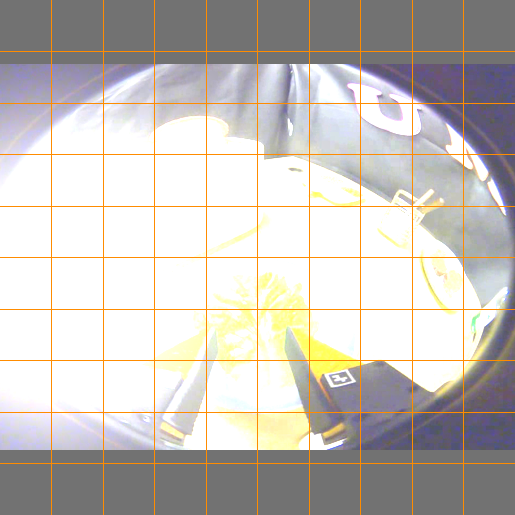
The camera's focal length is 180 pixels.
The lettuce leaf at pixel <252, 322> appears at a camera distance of 6 inches.
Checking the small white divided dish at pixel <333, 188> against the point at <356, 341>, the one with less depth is the point at <356, 341>.
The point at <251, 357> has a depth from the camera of 5 inches.
